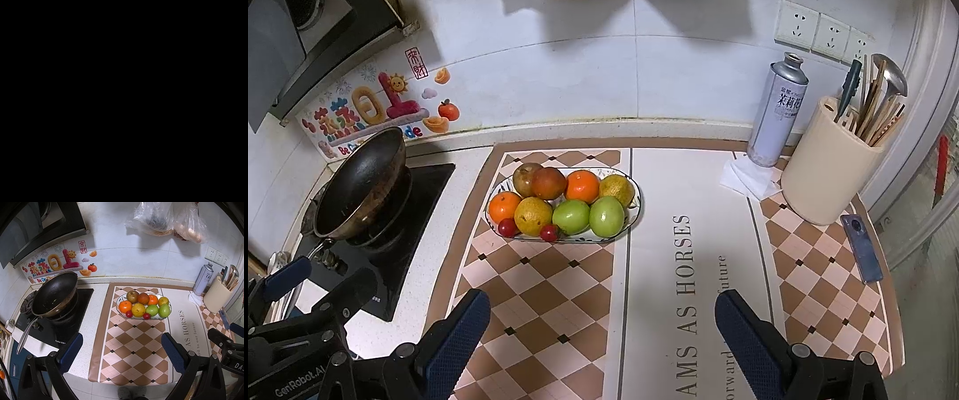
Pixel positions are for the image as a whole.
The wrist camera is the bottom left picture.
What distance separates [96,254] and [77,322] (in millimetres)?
386

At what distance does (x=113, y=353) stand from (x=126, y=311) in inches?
7.43

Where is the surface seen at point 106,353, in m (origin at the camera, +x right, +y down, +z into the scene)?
(-0.063, 0.211, 0.343)

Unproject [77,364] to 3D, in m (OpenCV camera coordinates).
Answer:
(-0.186, 0.264, 0.307)

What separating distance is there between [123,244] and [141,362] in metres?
0.55

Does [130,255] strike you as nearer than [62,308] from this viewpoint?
No

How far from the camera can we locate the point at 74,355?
78 mm

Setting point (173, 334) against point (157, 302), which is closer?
point (173, 334)

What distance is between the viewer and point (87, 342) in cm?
37.6

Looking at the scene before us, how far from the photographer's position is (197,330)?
1.207 feet

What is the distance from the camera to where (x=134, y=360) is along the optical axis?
319 mm

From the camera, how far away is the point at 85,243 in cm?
43.8

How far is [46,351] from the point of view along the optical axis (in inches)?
12.97

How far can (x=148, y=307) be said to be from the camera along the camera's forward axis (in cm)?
41.9

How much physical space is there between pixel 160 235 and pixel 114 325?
470 mm

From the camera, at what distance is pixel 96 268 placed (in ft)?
1.87

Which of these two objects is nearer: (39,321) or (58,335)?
(58,335)
